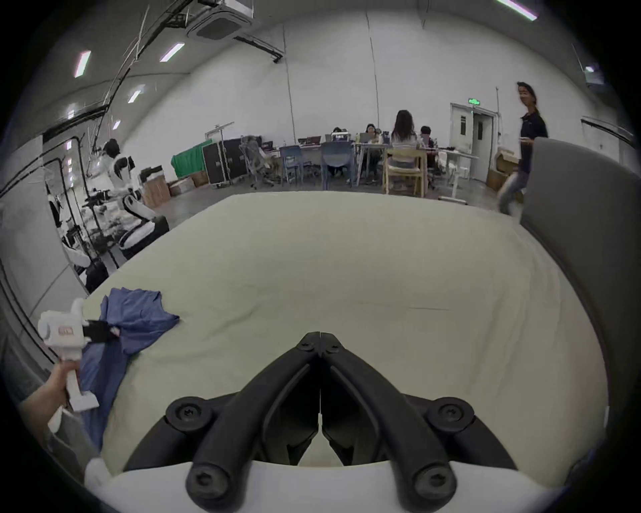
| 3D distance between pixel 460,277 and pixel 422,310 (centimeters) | 17.2 |
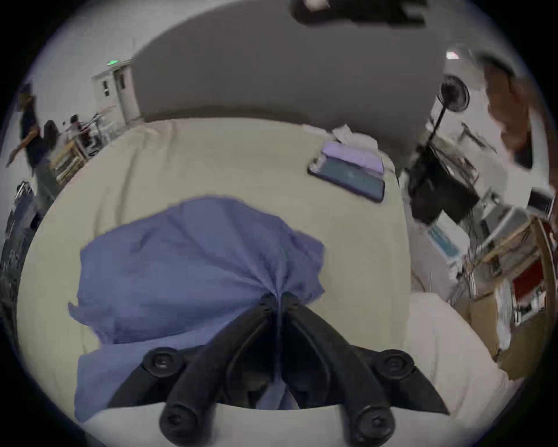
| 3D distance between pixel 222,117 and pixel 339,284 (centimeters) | 64.8 |
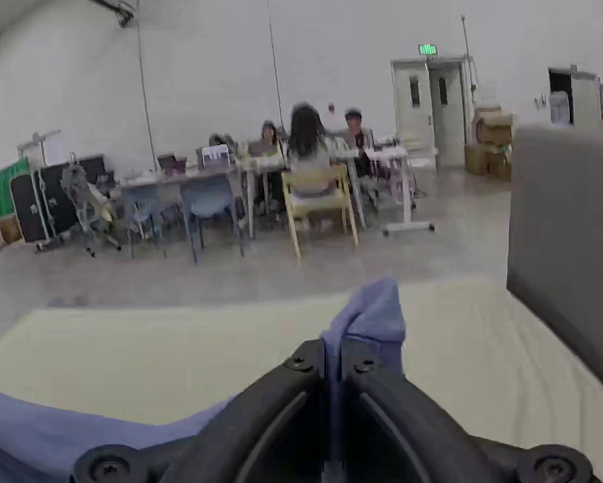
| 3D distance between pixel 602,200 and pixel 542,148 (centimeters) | 27.3 |
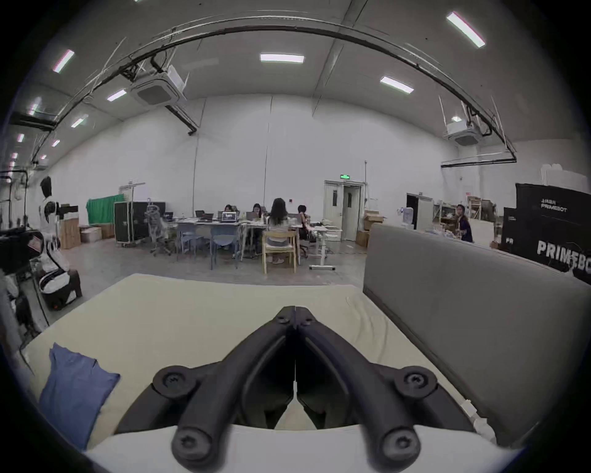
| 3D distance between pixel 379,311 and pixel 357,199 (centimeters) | 529.1 |
